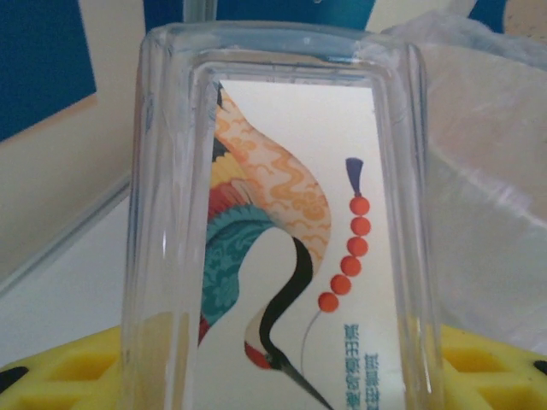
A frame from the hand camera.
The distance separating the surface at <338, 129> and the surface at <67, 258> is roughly 45 cm.
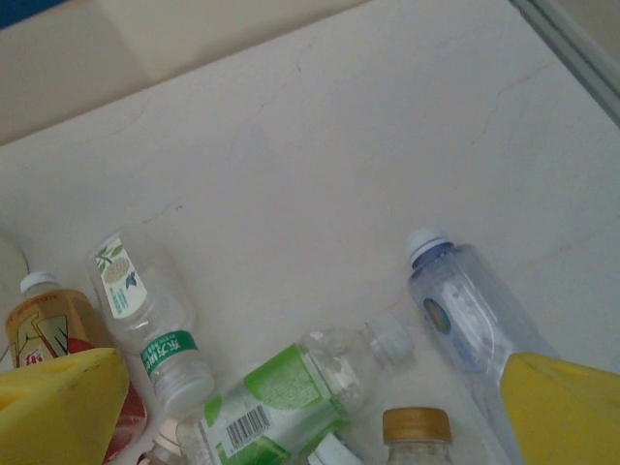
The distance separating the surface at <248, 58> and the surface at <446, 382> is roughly 44 cm.
